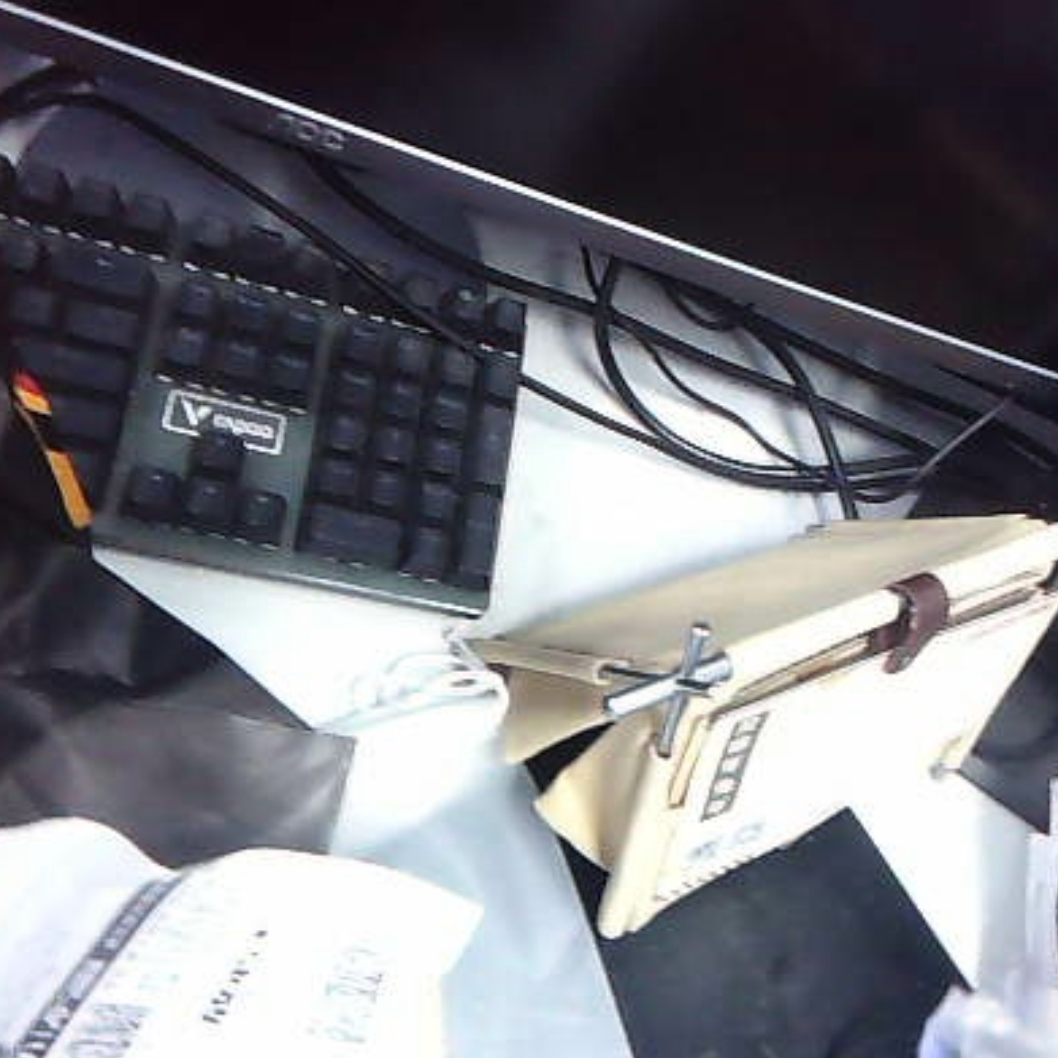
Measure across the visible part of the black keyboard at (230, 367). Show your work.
Physical size ≈ 13.9 cm
Opposite edges: (187, 559), (263, 227)
Size in the image = √((263 − 187)² + (559 − 227)²) = 341 px
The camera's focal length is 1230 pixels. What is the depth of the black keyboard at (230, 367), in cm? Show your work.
Depth = focal length × physical size ÷ size in the image = 1230 × 13.9 ÷ 341 = 50.1 cm
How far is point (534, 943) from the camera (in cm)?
47.2
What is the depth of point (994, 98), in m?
0.373
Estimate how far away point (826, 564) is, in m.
0.488
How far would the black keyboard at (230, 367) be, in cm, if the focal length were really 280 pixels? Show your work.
Depth = focal length × physical size ÷ size in the image = 280 × 13.9 ÷ 341 = 11.4 cm
